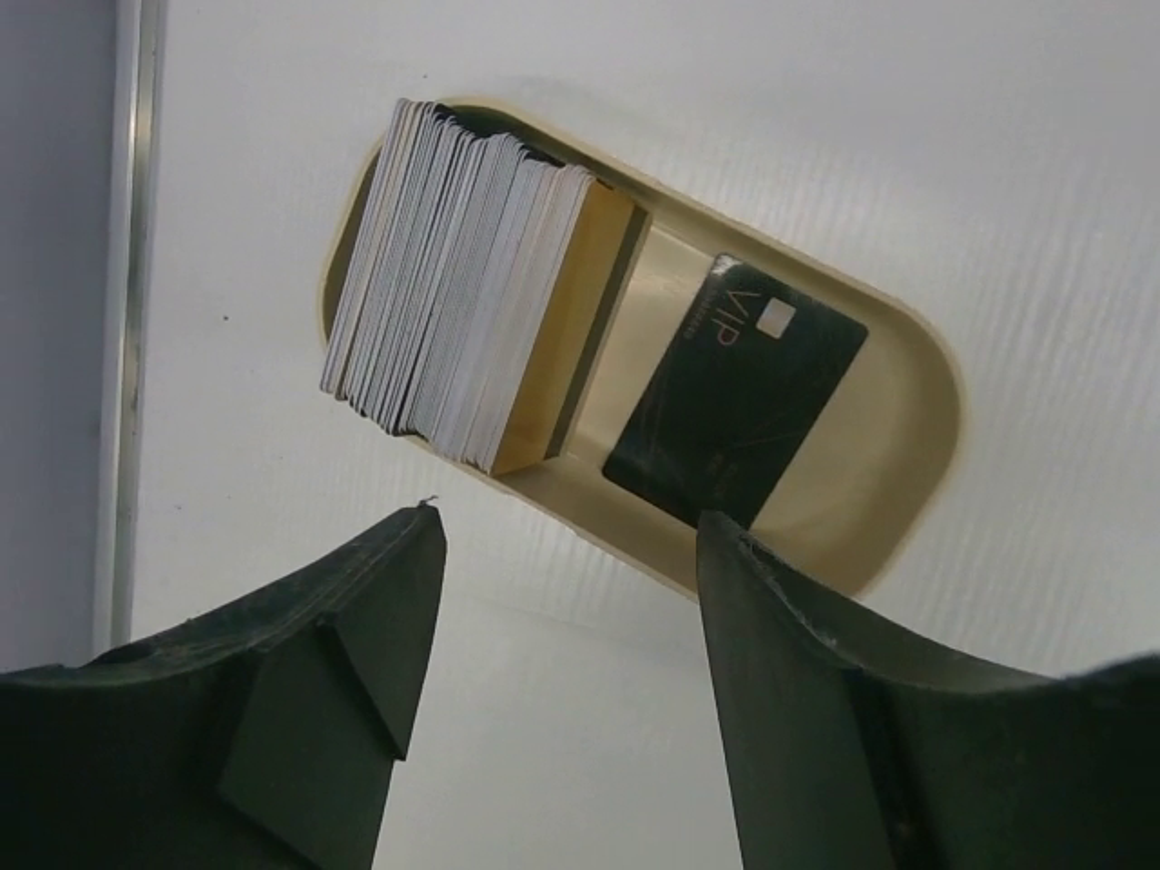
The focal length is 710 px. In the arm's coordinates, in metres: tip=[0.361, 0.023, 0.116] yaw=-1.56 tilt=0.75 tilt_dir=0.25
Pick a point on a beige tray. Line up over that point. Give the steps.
Beige tray: pixel (907, 492)
Where the gripper would land: (642, 440)
Error right in the image ≈ 0.087 m
Error up in the image ≈ -0.013 m
Image right, in the arm's axes = (cos(yaw), sin(yaw)) = (cos(-1.56), sin(-1.56)) = (0.011, -1.000)
Image up, in the arm's axes = (-sin(yaw), cos(yaw)) = (1.000, 0.011)
Move = error right × image right + error up × image up = 0.087 × (0.011, -1.000) + (-0.013) × (1.000, 0.011) = (-0.012, -0.087) m
Goal = tip + move = (0.361, 0.023) + (-0.012, -0.087) = (0.349, -0.064) m
Distance to move = √((-0.012)² + (-0.087)²) = 0.088 m
Already lined up (within 0.02 m)? 0.088 ≥ 0.02, so no
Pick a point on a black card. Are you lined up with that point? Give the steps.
Black card: pixel (734, 408)
Where the gripper would land: (642, 440)
Error right in the image ≈ 0.031 m
Error up in the image ≈ 0.013 m
Image right, in the arm's axes = (cos(yaw), sin(yaw)) = (cos(-1.56), sin(-1.56)) = (0.011, -1.000)
Image up, in the arm's axes = (-sin(yaw), cos(yaw)) = (1.000, 0.011)
Move = error right × image right + error up × image up = 0.031 × (0.011, -1.000) + 0.013 × (1.000, 0.011) = (0.013, -0.031) m
Goal = tip + move = (0.361, 0.023) + (0.013, -0.031) = (0.374, -0.008) m
Distance to move = √(0.013² + (-0.031)²) = 0.034 m
Lined up (within 0.02 m)? 0.034 ≥ 0.02, so no
